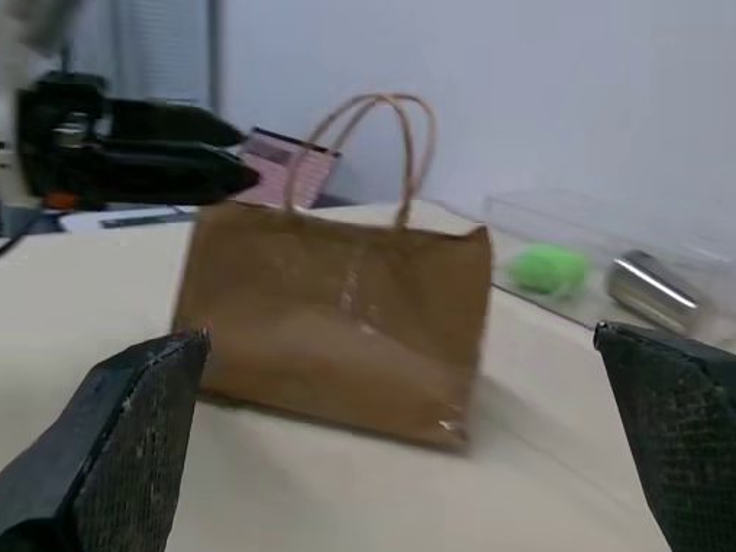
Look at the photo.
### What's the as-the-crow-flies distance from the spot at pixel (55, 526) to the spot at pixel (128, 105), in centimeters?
29.6 cm

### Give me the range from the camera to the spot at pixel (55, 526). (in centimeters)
5.4 cm

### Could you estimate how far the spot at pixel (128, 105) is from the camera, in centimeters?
30.6 cm

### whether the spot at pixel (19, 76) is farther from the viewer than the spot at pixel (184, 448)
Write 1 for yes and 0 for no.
1

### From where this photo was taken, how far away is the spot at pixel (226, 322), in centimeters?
36.1 cm

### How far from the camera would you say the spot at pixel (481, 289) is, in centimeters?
34.9 cm

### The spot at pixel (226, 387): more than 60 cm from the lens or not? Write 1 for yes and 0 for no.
0

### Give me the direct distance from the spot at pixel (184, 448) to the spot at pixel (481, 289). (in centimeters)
28.0 cm

